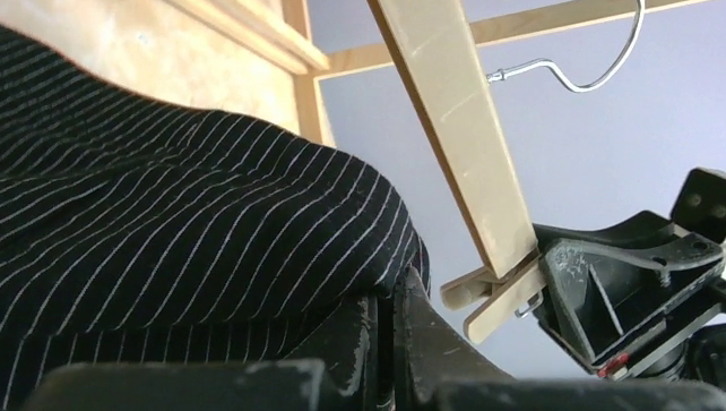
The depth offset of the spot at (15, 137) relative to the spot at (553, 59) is -44.4cm.
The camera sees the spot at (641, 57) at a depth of 60.2cm.
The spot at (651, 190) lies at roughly 66.2cm from the camera.
